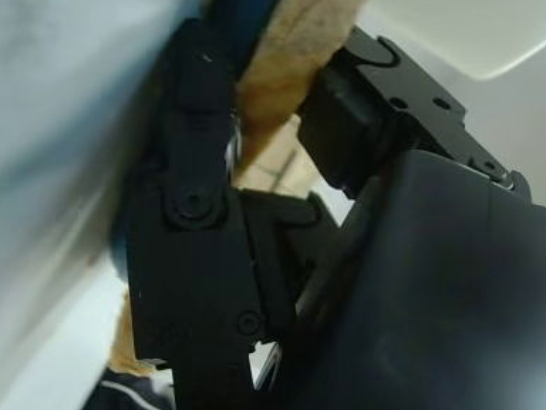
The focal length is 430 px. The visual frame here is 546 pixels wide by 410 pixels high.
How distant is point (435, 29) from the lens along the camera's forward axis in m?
0.316

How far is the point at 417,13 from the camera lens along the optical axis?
313 mm

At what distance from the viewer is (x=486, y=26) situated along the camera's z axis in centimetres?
29.6

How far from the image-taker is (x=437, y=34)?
1.047 ft

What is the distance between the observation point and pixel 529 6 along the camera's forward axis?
10.81 inches

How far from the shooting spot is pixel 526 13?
278 millimetres
